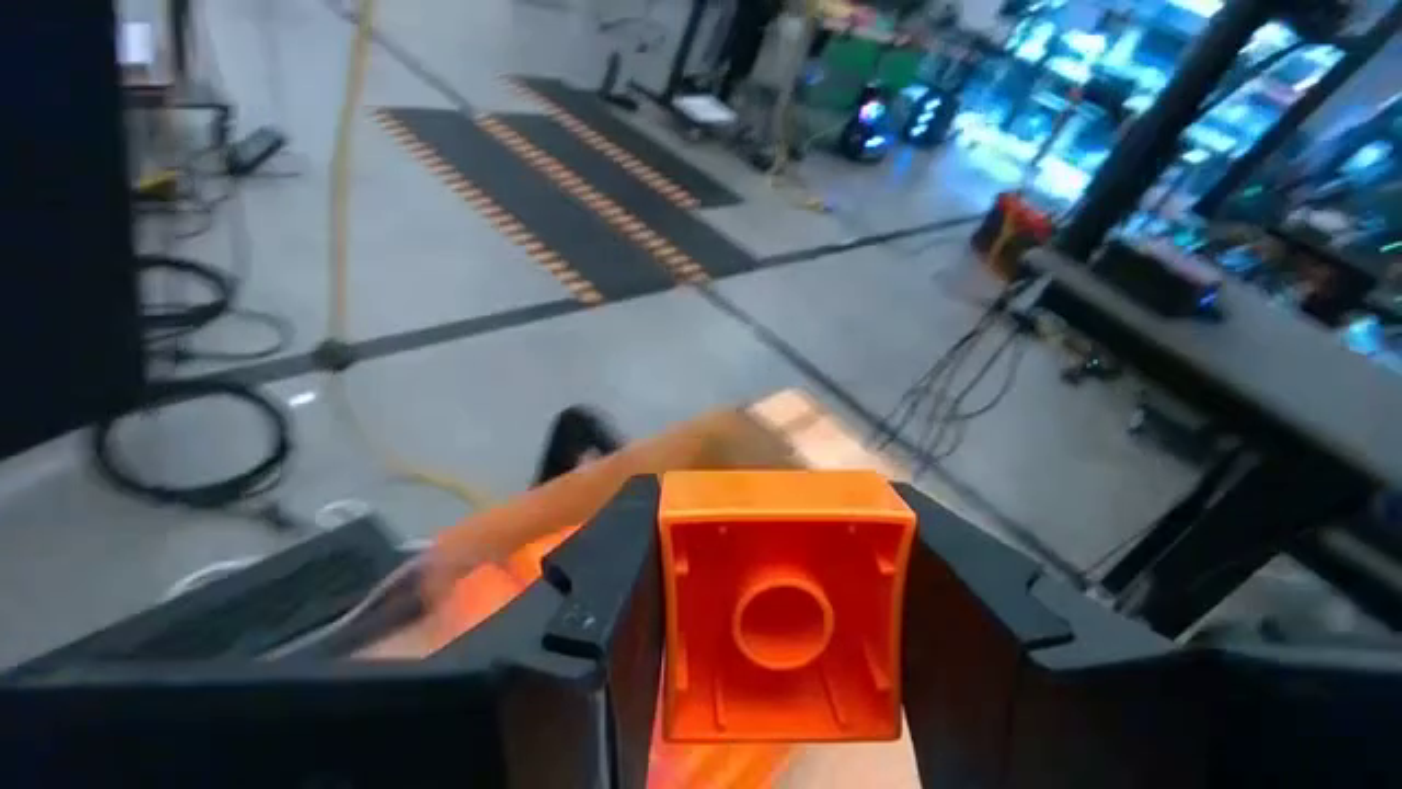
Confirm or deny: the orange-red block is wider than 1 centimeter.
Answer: yes
